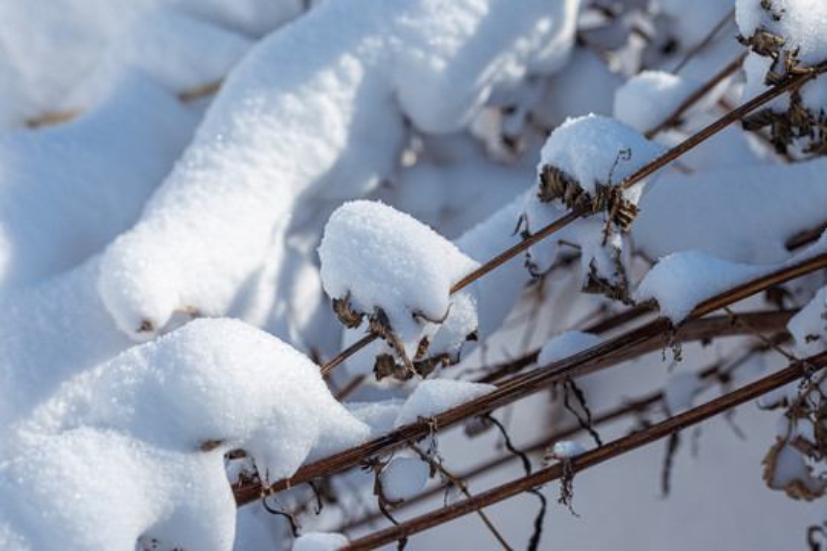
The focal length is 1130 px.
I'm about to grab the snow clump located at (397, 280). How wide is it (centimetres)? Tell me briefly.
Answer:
5cm or so.
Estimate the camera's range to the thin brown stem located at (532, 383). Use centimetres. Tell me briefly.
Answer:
Somewhere near 45cm.
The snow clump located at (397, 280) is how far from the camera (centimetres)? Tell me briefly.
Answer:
Somewhere near 43cm.
